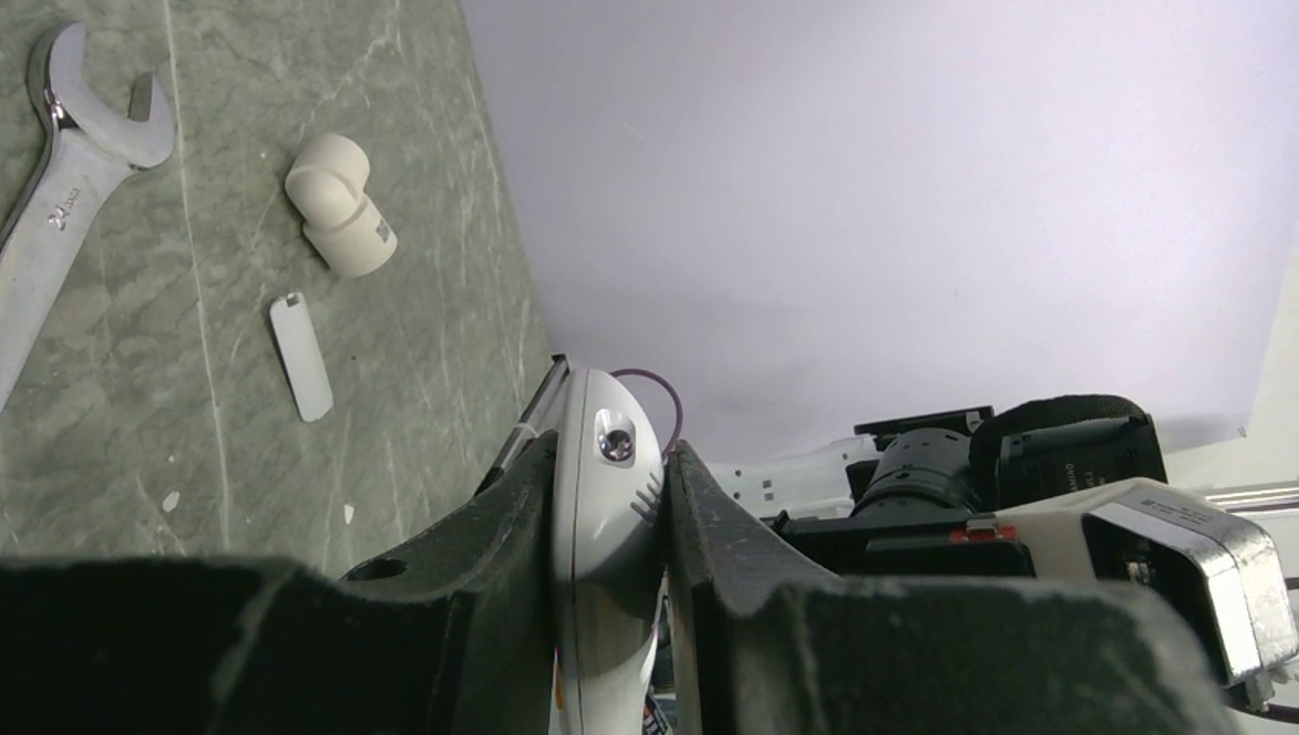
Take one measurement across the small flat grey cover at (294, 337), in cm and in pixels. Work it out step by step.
Real size ≈ 6.1 cm
Endpoints: (281, 295), (319, 417)
Size in the image = sqrt((319 - 281)^2 + (417 - 295)^2) = 128 px
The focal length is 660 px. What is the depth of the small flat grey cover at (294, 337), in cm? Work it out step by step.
Distance from the camera = focal length * real size / size in the image = 660 * 6.1 / 128 = 31.5 cm
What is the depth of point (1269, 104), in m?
0.668
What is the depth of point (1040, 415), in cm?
28.5
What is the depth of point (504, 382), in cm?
59.7
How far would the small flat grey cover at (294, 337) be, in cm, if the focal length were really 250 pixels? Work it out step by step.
Distance from the camera = focal length * real size / size in the image = 250 * 6.1 / 128 = 11.9 cm
